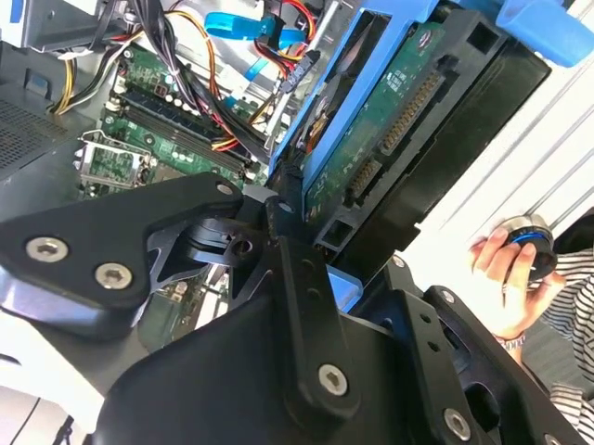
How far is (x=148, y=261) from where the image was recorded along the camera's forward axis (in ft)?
0.239

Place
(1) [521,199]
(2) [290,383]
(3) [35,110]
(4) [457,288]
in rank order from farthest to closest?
(4) [457,288] > (1) [521,199] > (3) [35,110] > (2) [290,383]

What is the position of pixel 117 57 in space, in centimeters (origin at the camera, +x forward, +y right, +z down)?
(34.4, -16.8, -15.5)

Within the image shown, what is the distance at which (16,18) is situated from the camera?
19.8 cm

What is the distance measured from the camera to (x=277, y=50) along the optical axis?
0.184m

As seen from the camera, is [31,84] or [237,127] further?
[31,84]

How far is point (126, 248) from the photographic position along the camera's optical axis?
0.072 m

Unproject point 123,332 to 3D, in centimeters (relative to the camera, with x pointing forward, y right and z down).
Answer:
(6.5, -3.0, 2.0)

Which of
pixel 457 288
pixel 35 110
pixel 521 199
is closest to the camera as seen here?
pixel 35 110

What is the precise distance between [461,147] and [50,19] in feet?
0.840

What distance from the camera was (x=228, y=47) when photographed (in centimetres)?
35.4

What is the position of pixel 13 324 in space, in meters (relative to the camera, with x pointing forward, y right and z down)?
(0.060, -0.047, 0.017)

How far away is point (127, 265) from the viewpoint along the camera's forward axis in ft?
0.225

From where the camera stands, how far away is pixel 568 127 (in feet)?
1.272

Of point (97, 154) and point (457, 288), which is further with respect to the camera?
point (457, 288)

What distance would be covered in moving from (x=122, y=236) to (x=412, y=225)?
77 mm

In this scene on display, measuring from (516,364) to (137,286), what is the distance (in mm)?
96

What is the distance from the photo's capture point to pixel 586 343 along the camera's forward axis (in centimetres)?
68.2

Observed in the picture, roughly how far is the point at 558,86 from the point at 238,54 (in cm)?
32.2

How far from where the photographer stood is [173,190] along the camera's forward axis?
0.314ft

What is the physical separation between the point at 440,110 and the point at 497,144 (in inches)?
14.35

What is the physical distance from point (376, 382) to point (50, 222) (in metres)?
0.071

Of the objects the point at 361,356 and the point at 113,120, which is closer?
the point at 361,356
